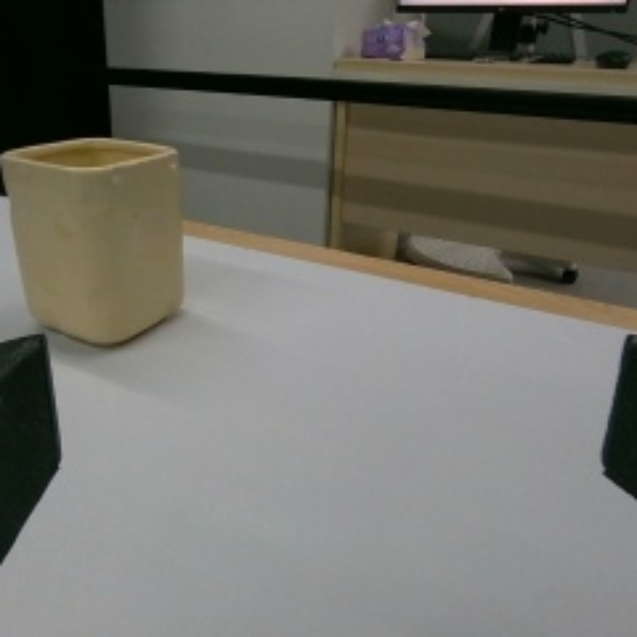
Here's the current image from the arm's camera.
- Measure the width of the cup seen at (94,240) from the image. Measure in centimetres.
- Maybe 9.8 cm.
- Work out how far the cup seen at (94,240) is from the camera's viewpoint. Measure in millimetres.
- The cup seen at (94,240) sits about 312 mm away.
